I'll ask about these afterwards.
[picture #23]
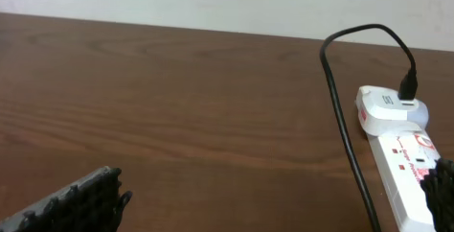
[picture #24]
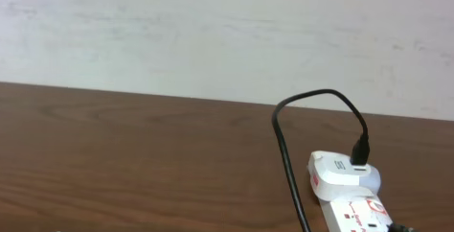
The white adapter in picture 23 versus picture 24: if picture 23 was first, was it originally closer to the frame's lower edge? no
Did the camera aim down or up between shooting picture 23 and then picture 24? up
